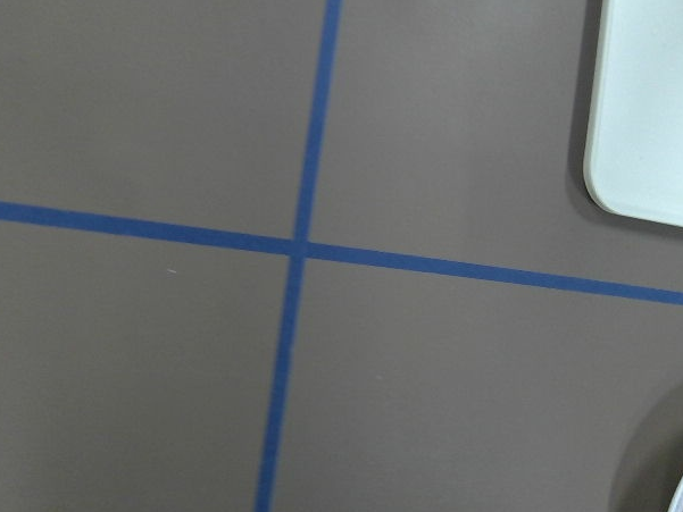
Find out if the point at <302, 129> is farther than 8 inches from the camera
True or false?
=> True.
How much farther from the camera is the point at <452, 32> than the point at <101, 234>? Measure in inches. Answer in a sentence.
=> The point at <452, 32> sits deeper in the scene than the point at <101, 234>, by 2.3 inches.
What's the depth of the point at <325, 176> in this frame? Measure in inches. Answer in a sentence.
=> The point at <325, 176> lies at roughly 13.0 inches from the camera.
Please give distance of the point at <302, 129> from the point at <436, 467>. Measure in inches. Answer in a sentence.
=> The actual distance between the point at <302, 129> and the point at <436, 467> is close to 9.3 inches.
